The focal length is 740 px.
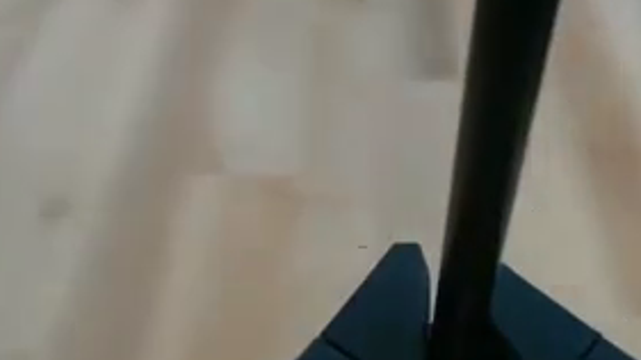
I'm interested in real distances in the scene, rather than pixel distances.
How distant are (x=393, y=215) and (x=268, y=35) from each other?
0.539 feet

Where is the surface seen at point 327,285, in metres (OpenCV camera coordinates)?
(0.003, 0.045, 0.315)

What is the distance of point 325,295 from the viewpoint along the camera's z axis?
311mm

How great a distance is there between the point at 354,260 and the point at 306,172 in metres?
0.061

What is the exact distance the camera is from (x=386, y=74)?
42.5 centimetres

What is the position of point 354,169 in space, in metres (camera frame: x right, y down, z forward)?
(0.017, -0.005, 0.367)

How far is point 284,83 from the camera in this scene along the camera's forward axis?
417mm

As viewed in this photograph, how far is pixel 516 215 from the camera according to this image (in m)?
0.343

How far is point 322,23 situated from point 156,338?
0.786 feet

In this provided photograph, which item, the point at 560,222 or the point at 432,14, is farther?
the point at 432,14

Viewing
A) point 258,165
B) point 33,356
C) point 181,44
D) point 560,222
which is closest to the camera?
point 33,356

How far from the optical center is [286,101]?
405 millimetres

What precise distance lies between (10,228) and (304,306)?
139 millimetres

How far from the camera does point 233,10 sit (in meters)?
0.473

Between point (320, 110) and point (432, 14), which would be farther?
point (432, 14)

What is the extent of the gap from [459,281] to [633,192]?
31.2 centimetres

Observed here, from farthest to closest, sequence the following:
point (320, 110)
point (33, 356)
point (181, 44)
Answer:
point (181, 44) > point (320, 110) > point (33, 356)

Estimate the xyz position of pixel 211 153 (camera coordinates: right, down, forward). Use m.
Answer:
(-0.054, -0.013, 0.376)

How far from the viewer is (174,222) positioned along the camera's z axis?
34.2cm

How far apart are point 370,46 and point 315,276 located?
0.584 feet

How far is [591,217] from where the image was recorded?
0.341m

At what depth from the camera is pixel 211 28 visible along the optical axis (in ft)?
1.501

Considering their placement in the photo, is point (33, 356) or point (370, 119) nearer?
point (33, 356)
